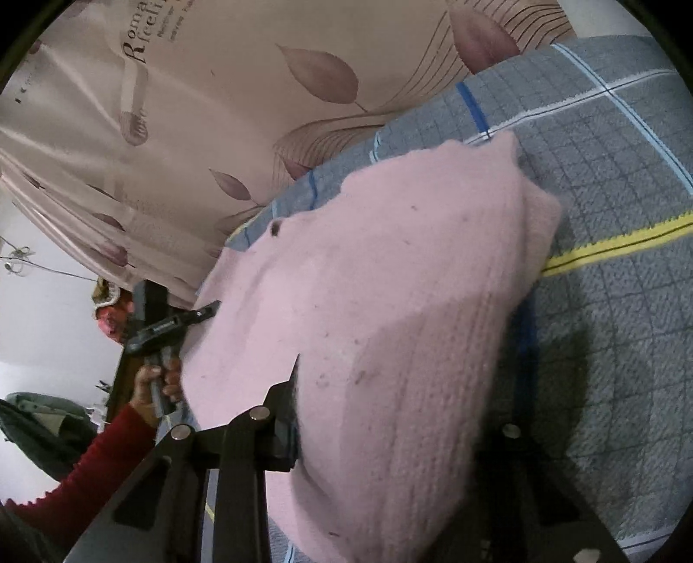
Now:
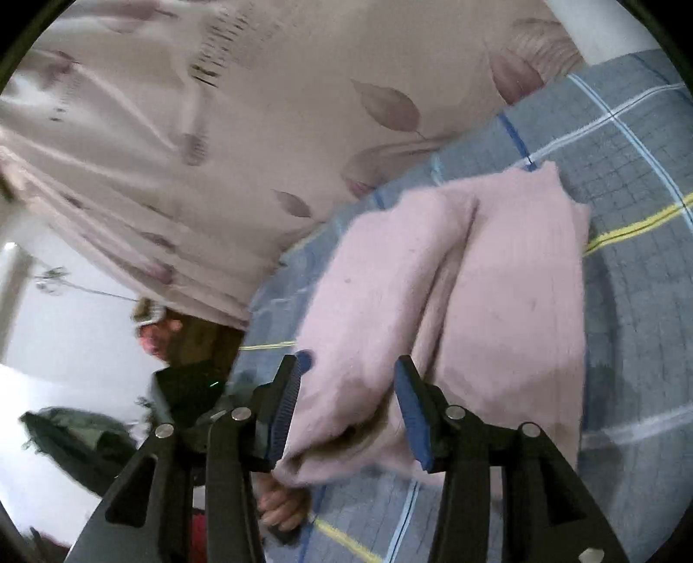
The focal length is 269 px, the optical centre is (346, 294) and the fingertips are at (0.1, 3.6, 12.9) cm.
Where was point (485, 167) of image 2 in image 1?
[431, 142]
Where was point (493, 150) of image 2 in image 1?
[444, 122]
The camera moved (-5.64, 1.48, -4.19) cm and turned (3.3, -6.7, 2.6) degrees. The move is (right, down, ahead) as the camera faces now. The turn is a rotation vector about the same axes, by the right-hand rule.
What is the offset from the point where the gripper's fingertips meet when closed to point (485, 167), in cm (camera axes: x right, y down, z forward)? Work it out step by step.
Same point in image 1: (431, 142)
Lens distortion: too large to triangulate
Estimated depth ≈ 21.8 cm
Right of the camera ≈ 13.8 cm
Down from the camera ≈ -12.6 cm
From the fingertips = (right, down, depth) − fingertips = (13.8, -12.6, 21.8) − (0.1, 3.6, 12.9) = (13.7, -16.2, 8.9) cm
Is that point where the fingertips would close? no
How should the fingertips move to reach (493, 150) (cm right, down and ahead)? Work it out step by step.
Same point in image 1: (444, 122)
Lens distortion: too large to triangulate
Estimated depth ≈ 21.2 cm
Right of the camera ≈ 15.0 cm
Down from the camera ≈ -14.6 cm
From the fingertips = (right, down, depth) − fingertips = (15.0, -14.6, 21.2) − (0.1, 3.6, 12.9) = (14.9, -18.2, 8.3) cm
Is that point where the fingertips would close? no
